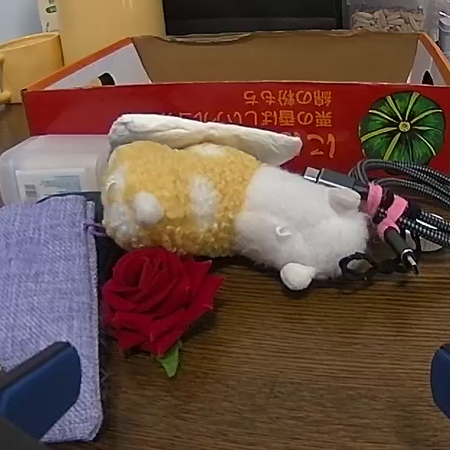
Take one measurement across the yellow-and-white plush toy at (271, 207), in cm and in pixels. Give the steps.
True span ~ 13.0 cm
Edges: (107, 167), (368, 231)
Apparent span = sqrt((368 - 107)**2 + (231 - 167)**2) = 269 px
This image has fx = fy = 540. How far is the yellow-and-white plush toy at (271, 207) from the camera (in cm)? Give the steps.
Depth = focal length * true span / apparent span = 540 * 13.0 / 269 = 26.1 cm
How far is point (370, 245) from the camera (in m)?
0.266
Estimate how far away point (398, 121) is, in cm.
35.0
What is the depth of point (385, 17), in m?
0.653
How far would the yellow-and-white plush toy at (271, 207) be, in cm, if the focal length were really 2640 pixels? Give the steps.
Depth = focal length * true span / apparent span = 2640 * 13.0 / 269 = 127.6 cm
